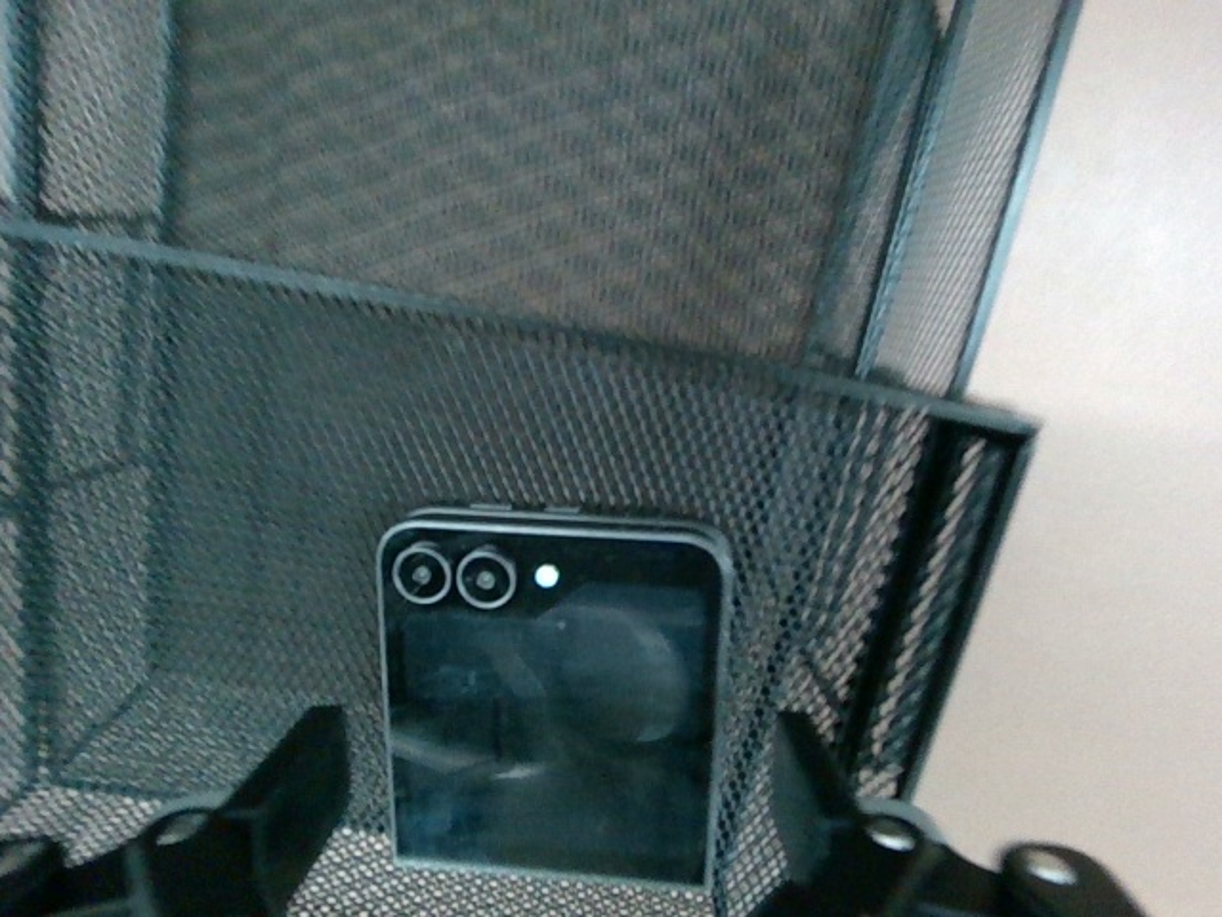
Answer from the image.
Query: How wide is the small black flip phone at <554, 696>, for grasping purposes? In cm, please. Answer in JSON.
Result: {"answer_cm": 7.2}
